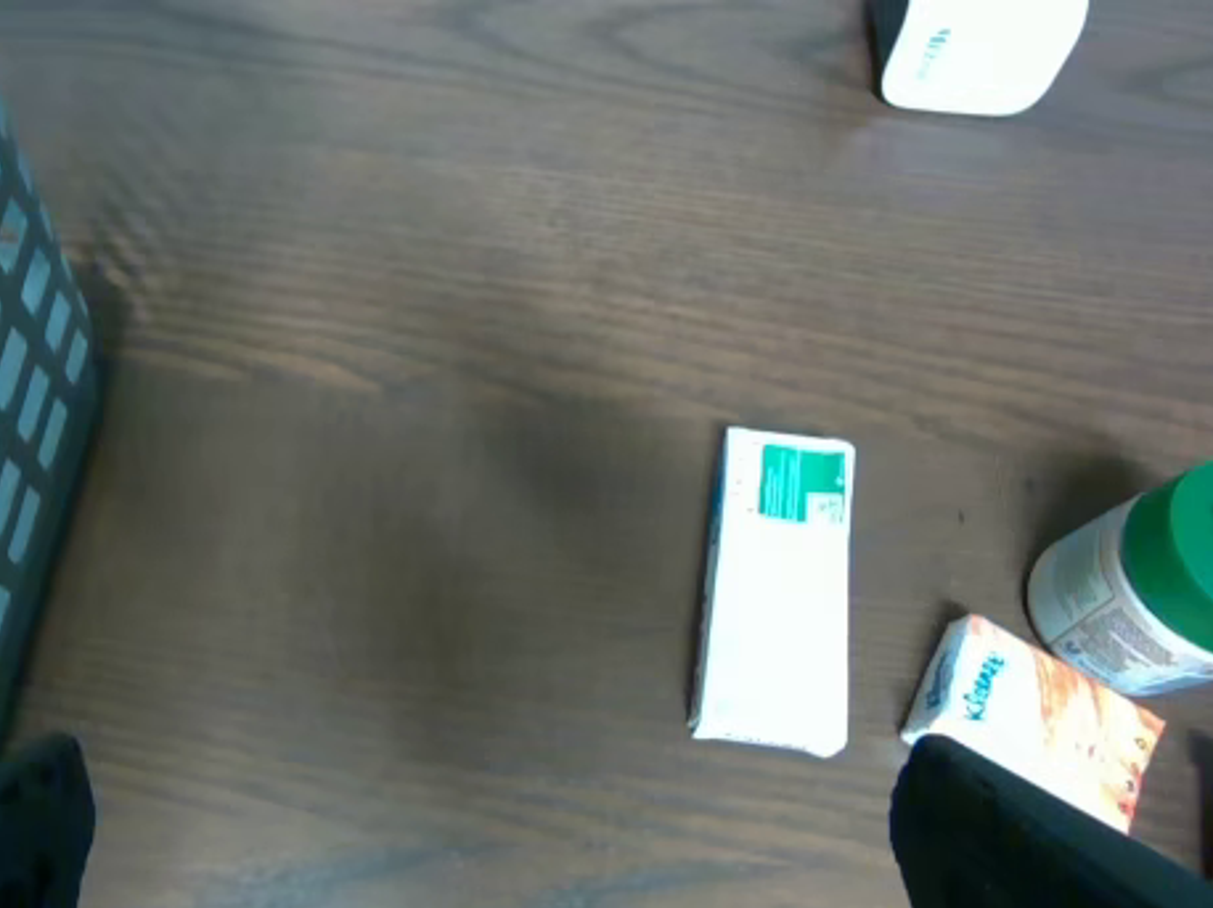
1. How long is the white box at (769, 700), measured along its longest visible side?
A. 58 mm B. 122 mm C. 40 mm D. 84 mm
B. 122 mm
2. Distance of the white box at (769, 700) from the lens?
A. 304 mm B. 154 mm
A. 304 mm
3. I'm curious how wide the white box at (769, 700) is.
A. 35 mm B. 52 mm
B. 52 mm
